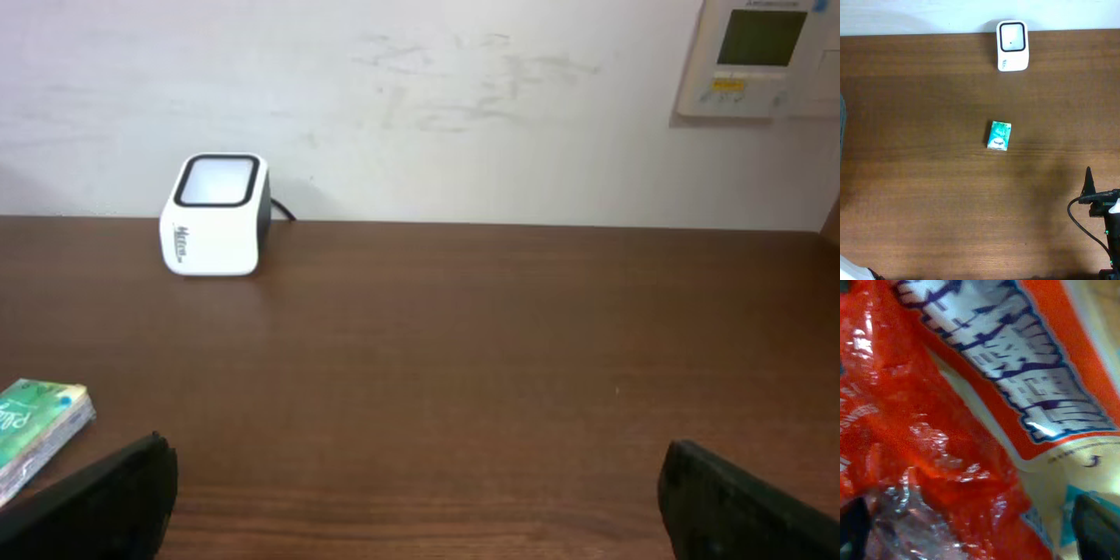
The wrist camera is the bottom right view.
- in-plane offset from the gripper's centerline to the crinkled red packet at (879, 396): left by 27 millimeters, up by 46 millimeters
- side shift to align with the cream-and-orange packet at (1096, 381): right by 33 millimeters
